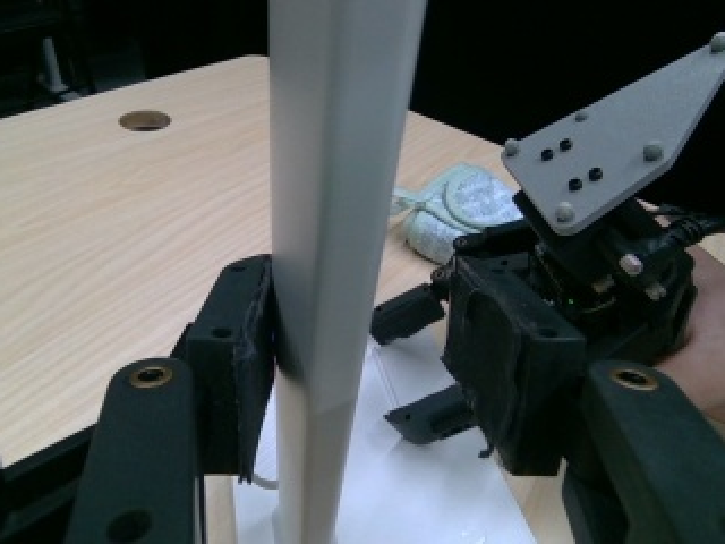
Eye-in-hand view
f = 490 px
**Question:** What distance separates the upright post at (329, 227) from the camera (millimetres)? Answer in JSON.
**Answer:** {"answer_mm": 67}

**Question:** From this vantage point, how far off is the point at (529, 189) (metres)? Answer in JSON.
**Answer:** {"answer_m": 0.189}

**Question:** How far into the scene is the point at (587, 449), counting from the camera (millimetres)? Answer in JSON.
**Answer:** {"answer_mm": 72}

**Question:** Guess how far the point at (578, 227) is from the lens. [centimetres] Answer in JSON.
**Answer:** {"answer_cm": 17.7}

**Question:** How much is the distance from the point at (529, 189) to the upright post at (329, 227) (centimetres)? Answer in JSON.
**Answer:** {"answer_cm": 14.1}

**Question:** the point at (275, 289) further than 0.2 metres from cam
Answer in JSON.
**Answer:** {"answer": false}

